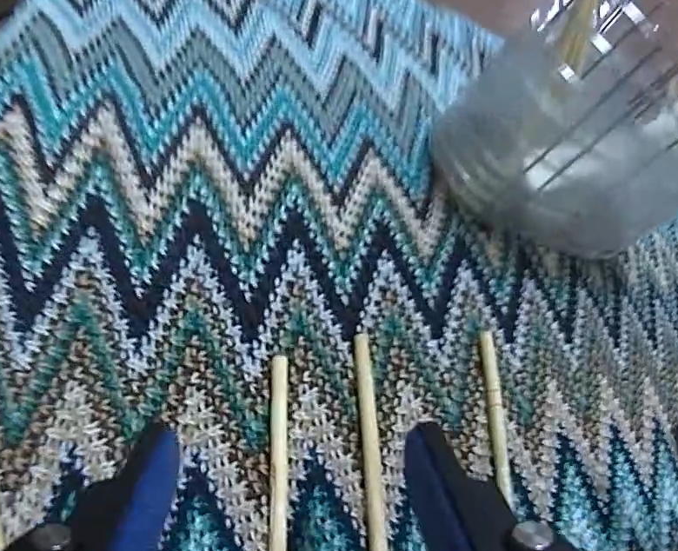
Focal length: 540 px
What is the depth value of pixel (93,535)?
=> 7.5 centimeters
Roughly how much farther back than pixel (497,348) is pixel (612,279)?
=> 6.4 centimeters
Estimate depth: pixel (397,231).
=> 23.9 centimeters
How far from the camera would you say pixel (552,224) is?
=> 26.1 centimeters
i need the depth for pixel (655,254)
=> 33.6 centimeters
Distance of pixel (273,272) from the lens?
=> 20.3 centimeters
